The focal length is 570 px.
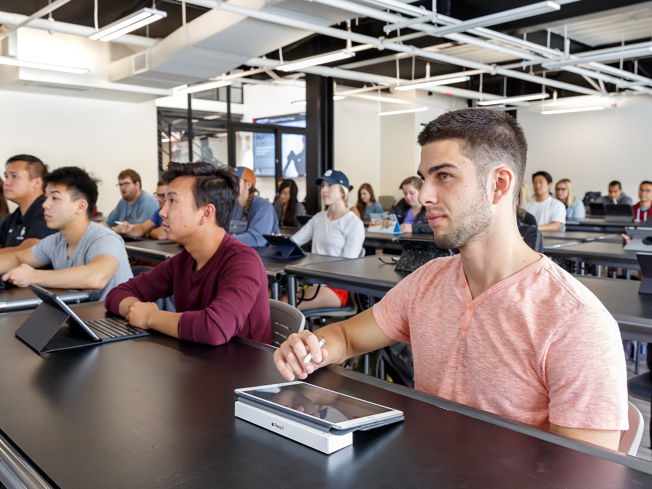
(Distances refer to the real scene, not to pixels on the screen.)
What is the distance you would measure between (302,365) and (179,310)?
978 millimetres

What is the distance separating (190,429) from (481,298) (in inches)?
25.0

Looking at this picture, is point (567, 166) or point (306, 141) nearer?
point (306, 141)

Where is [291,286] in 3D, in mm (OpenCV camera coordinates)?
(-199, 245, 3282)

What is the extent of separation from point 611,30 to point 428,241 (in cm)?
772

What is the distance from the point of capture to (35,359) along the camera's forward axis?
4.77 feet

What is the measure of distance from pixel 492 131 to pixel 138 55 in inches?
302

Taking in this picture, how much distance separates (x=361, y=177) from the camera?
13460mm

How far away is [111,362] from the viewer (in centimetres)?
143

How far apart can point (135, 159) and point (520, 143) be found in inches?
370

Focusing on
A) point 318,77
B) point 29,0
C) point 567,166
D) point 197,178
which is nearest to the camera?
point 197,178

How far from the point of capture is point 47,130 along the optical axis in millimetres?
8776

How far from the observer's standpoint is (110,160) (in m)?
9.43

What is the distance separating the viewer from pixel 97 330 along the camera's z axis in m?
1.73

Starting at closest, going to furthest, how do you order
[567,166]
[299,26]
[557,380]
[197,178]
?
1. [557,380]
2. [197,178]
3. [299,26]
4. [567,166]

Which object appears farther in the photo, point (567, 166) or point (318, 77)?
point (567, 166)

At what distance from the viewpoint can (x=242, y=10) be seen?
17.1 feet

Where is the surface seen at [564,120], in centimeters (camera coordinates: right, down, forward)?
(573, -297, 1369)

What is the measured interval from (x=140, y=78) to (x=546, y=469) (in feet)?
27.8

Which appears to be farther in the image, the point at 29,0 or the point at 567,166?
the point at 567,166

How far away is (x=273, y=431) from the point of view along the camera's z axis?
0.99 meters

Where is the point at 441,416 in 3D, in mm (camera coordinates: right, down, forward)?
(219, 326, 1077)

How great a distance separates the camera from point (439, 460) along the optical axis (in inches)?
35.2
